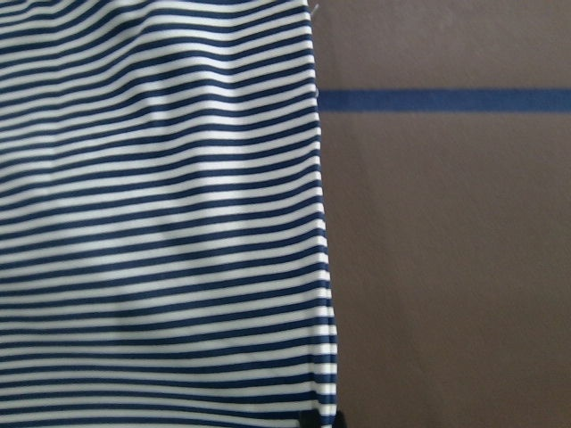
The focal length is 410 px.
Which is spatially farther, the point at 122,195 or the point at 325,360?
the point at 122,195

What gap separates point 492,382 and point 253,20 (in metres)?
0.186

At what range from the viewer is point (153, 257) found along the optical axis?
0.177 m

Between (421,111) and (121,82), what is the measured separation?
138 millimetres

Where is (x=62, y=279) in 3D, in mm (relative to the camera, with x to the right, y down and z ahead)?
(-97, 29, 178)

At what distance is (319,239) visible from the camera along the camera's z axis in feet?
0.552

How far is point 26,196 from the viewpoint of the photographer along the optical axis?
0.616 feet

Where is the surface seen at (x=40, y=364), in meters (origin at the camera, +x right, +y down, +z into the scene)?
(-0.107, 0.066, 0.179)

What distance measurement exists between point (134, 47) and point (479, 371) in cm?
20.7

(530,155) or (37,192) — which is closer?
(530,155)

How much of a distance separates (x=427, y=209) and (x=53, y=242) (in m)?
0.162

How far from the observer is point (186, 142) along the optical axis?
18.5 cm

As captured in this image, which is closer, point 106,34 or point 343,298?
point 343,298

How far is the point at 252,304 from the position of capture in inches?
6.62

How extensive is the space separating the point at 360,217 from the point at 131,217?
10.1 centimetres

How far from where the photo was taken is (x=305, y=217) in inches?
6.80

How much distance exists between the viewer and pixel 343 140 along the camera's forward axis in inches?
6.98

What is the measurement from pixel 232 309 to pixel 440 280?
86mm

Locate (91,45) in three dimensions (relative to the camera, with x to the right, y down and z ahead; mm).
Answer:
(-95, -82, 201)

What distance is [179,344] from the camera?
6.55 inches

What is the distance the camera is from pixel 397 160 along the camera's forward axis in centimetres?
17.4
